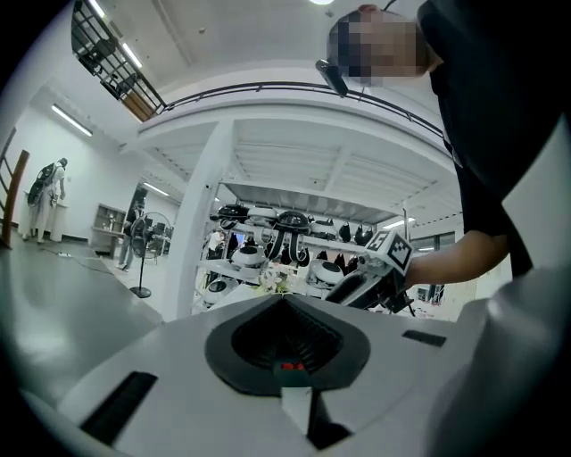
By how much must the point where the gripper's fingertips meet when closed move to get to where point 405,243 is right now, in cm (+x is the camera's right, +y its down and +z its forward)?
(22.0, -2.5, 9.2)

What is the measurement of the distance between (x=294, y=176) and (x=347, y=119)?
1575 mm

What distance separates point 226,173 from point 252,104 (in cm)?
90.4

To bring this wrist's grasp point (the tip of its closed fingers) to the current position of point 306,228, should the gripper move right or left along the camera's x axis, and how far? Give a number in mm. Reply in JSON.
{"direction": "right", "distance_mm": 179}

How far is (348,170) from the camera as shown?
205.4cm

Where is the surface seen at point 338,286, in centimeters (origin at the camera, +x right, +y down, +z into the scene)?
(12.4, 13.1, 27.9)

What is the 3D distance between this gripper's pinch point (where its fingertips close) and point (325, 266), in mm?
1072

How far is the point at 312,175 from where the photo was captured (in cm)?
249.7

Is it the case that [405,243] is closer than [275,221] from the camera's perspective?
Yes

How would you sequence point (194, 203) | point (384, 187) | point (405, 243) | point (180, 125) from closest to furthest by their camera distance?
point (405, 243) → point (194, 203) → point (180, 125) → point (384, 187)

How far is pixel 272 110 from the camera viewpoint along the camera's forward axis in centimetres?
122.4

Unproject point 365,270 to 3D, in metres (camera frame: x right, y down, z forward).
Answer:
(0.170, 0.089, 0.249)

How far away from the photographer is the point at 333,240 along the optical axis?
1.080 metres

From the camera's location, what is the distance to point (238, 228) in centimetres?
109.2

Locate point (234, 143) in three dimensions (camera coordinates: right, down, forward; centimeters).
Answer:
(-56.7, -98.2, 137.1)

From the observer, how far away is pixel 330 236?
3.566 ft

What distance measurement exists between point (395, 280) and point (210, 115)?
86.24 inches

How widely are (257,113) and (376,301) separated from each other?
1.797 meters

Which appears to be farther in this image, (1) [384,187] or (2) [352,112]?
(1) [384,187]

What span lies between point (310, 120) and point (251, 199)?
1121 millimetres

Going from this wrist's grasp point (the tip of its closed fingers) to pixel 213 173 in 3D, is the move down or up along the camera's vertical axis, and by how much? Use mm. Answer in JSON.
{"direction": "up", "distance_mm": 573}

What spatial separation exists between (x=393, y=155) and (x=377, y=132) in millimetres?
483

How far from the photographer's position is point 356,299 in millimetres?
208

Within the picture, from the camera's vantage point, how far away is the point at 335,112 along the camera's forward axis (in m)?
1.172

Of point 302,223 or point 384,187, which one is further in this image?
point 384,187

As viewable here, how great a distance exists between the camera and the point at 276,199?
1.430 meters

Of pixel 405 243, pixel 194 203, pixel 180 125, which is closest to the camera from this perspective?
pixel 405 243
